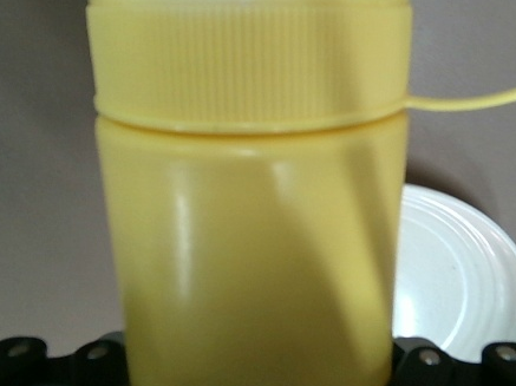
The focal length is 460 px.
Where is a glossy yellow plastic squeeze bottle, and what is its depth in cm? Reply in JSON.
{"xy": [250, 77], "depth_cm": 6.4}
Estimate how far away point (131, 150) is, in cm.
7.2
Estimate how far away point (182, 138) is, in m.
0.069
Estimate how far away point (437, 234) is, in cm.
24.7
